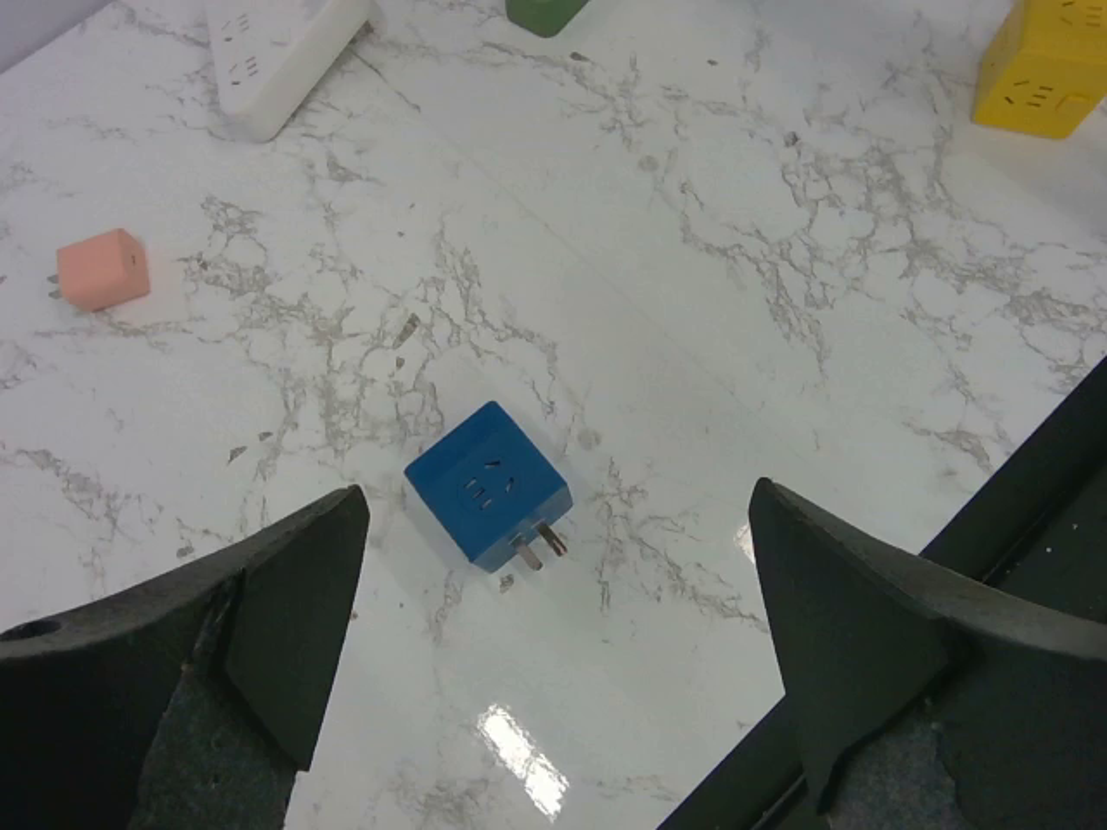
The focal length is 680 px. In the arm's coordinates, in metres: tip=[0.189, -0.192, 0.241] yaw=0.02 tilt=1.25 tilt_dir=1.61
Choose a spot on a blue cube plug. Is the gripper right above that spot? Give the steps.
Blue cube plug: at (486, 483)
Going straight down, the gripper lands at: (598, 606)
Gap right in the image ≈ -0.050 m
Gap up in the image ≈ 0.052 m
Image right, in the arm's axes = (cos(yaw), sin(yaw)) = (cos(0.02), sin(0.02)) = (1.000, 0.020)
Image up, in the arm's axes = (-sin(yaw), cos(yaw)) = (-0.020, 1.000)
Move = gap right · image right + gap up · image up = -0.050 · (1.000, 0.020) + 0.052 · (-0.020, 1.000) = (-0.051, 0.051) m
Target = tip + move = (0.189, -0.192) + (-0.051, 0.051) = (0.138, -0.141) m
Distance to move = √((-0.051)² + 0.051²) = 0.072 m
Lined up (within 0.02 m)? 0.072 ≥ 0.02, so no
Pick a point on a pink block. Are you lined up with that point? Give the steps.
Pink block: at (101, 268)
Going straight down, the gripper lands at: (598, 606)
Gap right in the image ≈ -0.308 m
Gap up in the image ≈ 0.207 m
Image right, in the arm's axes = (cos(yaw), sin(yaw)) = (cos(0.02), sin(0.02)) = (1.000, 0.020)
Image up, in the arm's axes = (-sin(yaw), cos(yaw)) = (-0.020, 1.000)
Move = gap right · image right + gap up · image up = -0.308 · (1.000, 0.020) + 0.207 · (-0.020, 1.000) = (-0.312, 0.201) m
Target = tip + move = (0.189, -0.192) + (-0.312, 0.201) = (-0.123, 0.009) m
Distance to move = √((-0.312)² + 0.201²) = 0.371 m
Lined up (within 0.02 m)? 0.371 ≥ 0.02, so no
